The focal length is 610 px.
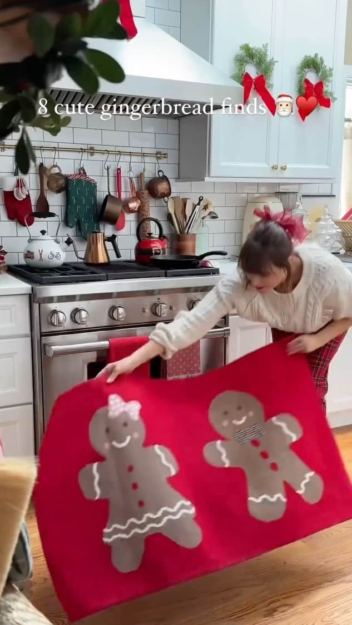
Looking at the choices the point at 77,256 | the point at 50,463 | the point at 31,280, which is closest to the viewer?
the point at 50,463

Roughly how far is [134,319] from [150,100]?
111 centimetres

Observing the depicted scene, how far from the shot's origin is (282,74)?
326cm

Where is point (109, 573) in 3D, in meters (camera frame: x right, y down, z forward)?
(-0.20, 0.78, 1.80)

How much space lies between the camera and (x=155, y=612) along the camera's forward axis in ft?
6.53

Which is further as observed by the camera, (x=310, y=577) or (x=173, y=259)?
(x=173, y=259)

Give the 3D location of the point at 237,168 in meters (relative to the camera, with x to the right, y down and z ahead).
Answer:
(0.32, -0.75, 3.21)

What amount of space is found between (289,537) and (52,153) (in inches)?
84.3

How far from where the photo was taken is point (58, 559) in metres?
1.78

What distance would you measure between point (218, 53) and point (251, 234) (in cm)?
152

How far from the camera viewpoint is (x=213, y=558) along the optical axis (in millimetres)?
1888

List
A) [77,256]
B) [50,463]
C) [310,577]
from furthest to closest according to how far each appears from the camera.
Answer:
[77,256] → [310,577] → [50,463]

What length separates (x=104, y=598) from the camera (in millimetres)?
1773

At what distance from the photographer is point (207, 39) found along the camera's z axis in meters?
3.06

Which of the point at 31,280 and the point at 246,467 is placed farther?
the point at 31,280

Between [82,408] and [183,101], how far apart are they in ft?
5.71

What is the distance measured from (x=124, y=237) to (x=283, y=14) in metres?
1.42

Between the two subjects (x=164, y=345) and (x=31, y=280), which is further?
(x=31, y=280)

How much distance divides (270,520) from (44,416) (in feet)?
3.57

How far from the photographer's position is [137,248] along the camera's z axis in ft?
10.4

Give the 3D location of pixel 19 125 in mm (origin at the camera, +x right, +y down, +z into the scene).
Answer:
(-118, -142, 466)

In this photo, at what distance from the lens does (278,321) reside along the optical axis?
2.21 meters

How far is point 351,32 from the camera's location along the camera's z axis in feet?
13.1
